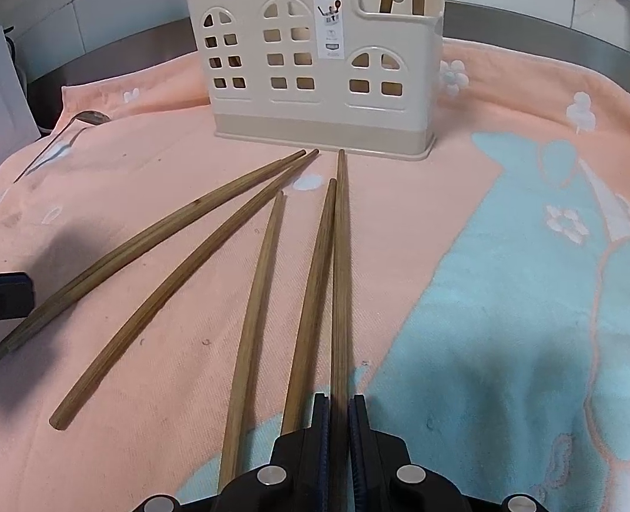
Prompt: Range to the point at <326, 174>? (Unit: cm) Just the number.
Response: 24.2

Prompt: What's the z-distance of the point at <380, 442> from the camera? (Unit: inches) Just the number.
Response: 3.5

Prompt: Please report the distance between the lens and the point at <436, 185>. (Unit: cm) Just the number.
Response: 22.5

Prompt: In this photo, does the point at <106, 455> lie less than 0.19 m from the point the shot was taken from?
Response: yes

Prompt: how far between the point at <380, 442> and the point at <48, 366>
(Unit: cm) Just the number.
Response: 17.0

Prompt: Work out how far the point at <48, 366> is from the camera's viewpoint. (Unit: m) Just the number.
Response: 0.147

